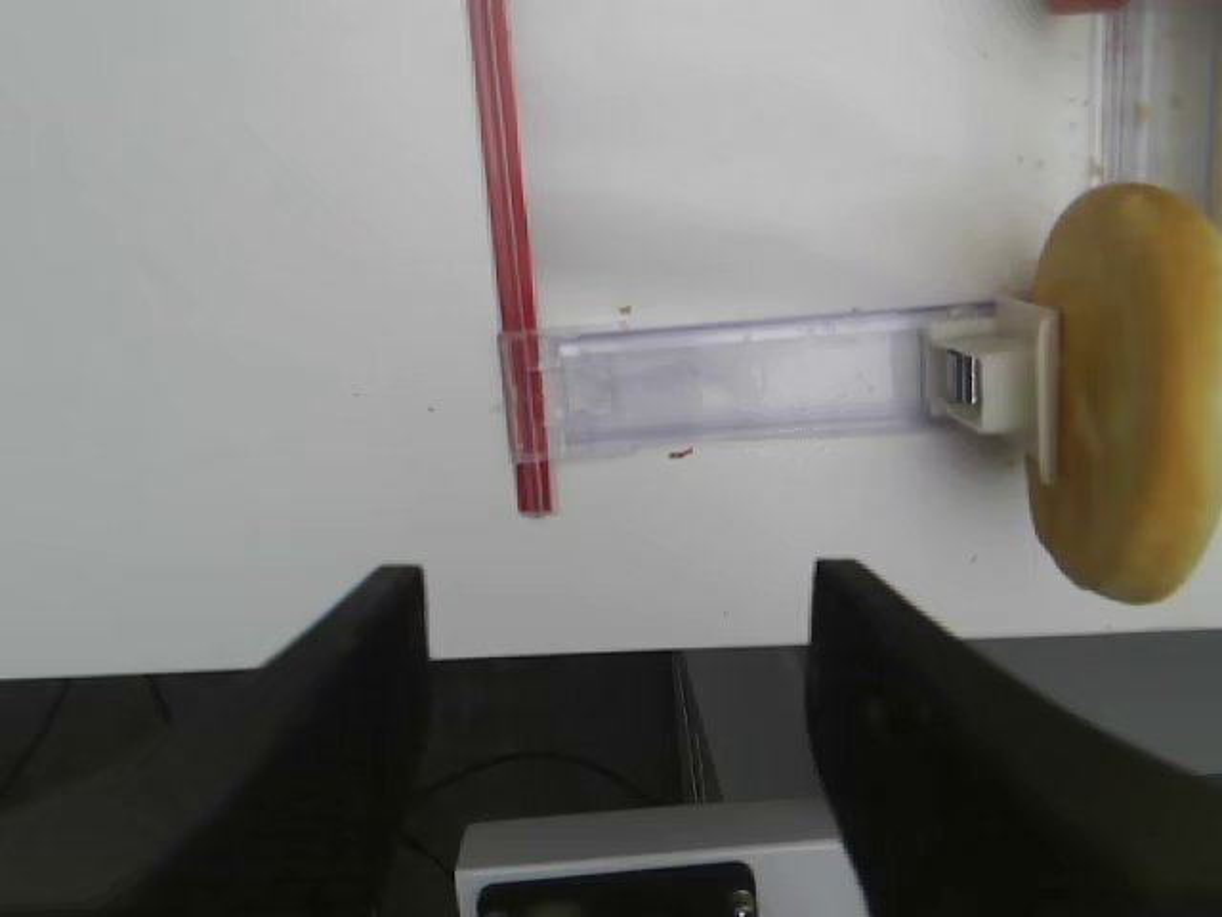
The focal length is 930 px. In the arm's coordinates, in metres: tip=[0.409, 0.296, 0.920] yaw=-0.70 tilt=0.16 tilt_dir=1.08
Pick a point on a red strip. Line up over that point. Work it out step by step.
Red strip: at (524, 419)
Where the gripper would land: (629, 394)
Error right in the picture: about -0.031 m
Error up in the picture: about -0.008 m
Picture right, in the arm's axes = (cos(yaw), sin(yaw)) = (cos(-0.70), sin(-0.70)) = (0.765, -0.644)
Picture up, in the arm's axes = (-sin(yaw), cos(yaw)) = (0.644, 0.765)
Move = error right * picture right + error up * picture up = -0.031 * (0.765, -0.644) + (-0.008) * (0.644, 0.765) = (-0.029, 0.014) m
New position = tip + move = (0.409, 0.296) + (-0.029, 0.014) = (0.380, 0.310) m
Length of the move = sqrt((-0.029)^2 + 0.014^2) = 0.032 m
Lined up before moving (within 0.02 m)? 0.032 >= 0.02, so no
